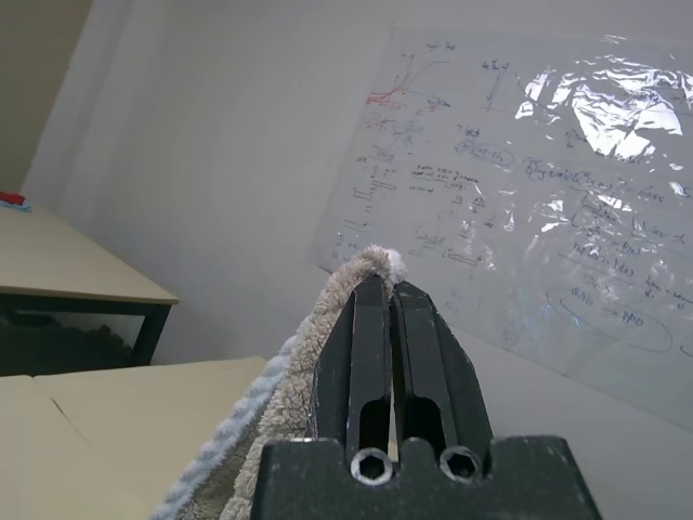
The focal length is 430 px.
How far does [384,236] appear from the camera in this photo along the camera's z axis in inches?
42.22

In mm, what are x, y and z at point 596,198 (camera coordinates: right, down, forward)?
(505, -125, 849)

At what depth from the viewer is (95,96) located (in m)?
1.77

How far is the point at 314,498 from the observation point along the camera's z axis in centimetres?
5.8

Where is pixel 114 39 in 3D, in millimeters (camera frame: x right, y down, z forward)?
(-949, -917, 1737)

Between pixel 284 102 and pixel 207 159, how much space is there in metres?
0.35

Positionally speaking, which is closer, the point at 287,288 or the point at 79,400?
the point at 79,400

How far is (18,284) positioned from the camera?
39.56 inches

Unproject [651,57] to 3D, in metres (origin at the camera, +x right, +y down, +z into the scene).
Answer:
(0.597, -0.396, 0.822)

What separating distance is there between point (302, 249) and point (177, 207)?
0.57 metres

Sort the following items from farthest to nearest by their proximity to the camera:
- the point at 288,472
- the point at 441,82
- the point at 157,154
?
the point at 157,154 > the point at 441,82 > the point at 288,472

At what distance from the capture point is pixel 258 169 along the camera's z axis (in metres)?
1.30

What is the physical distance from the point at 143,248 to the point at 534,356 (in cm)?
135.2

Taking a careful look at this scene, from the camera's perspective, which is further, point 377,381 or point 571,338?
point 571,338

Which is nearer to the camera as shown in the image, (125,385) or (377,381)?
(377,381)

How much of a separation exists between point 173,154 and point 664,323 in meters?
1.49

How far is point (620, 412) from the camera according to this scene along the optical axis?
0.80m

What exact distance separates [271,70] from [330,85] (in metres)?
0.24

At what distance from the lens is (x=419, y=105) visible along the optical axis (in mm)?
1049

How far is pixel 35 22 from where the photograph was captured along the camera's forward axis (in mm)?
1562

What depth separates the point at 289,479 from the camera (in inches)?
2.39

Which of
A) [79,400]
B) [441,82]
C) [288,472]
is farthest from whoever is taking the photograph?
[441,82]

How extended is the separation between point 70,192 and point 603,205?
77.40 inches
